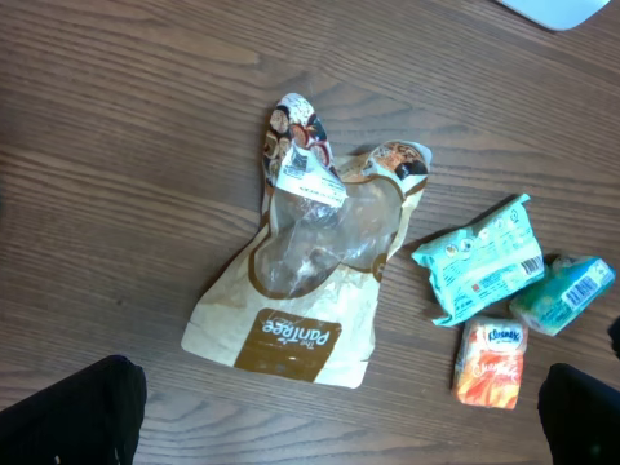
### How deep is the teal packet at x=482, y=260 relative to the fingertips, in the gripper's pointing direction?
0.236 m.

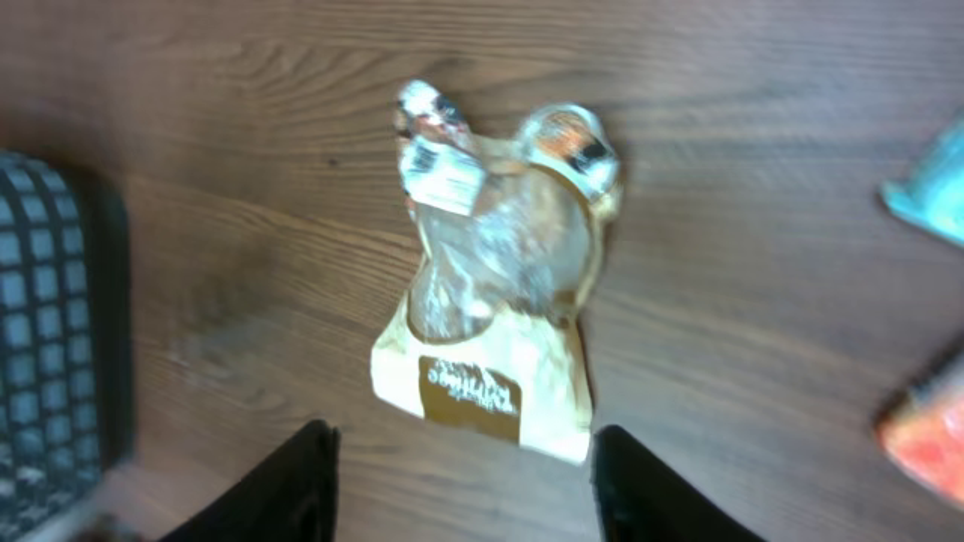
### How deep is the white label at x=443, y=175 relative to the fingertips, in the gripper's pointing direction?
0.198 m.

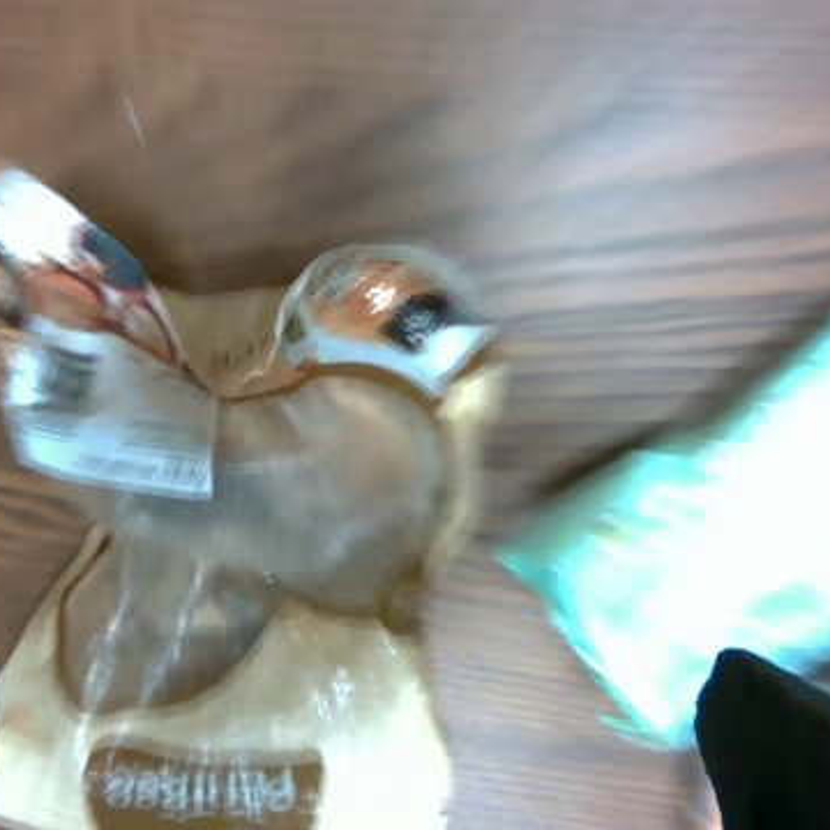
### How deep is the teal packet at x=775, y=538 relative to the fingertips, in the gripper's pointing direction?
0.093 m.

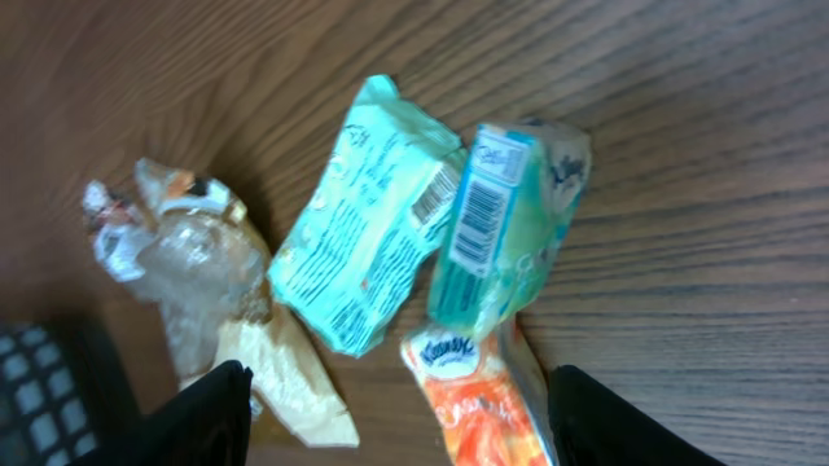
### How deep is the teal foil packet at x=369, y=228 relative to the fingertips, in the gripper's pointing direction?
0.106 m.

